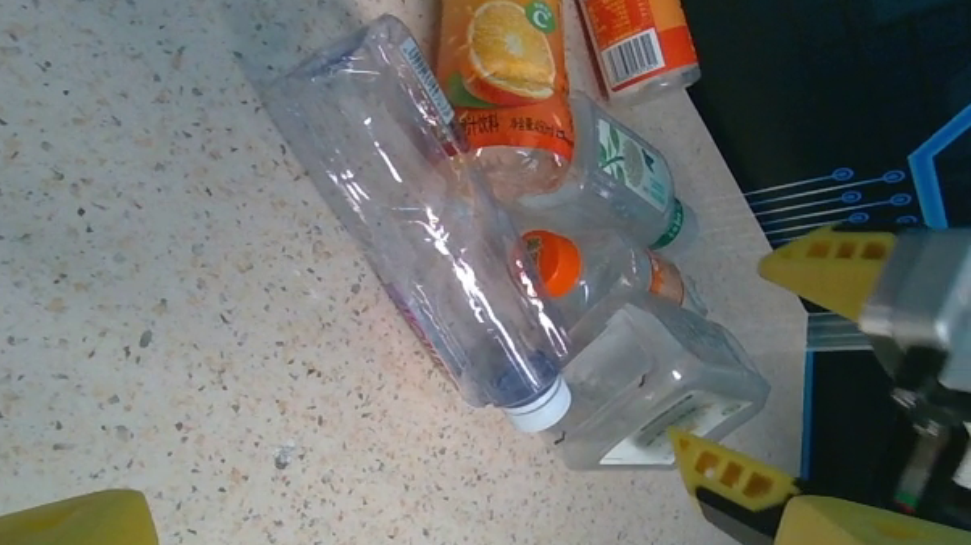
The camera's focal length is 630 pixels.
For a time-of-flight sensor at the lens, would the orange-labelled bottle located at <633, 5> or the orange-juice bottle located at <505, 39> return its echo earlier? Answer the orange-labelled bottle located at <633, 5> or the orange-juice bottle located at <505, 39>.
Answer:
the orange-juice bottle
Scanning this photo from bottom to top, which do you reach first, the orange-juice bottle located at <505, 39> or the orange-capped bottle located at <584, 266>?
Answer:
the orange-capped bottle
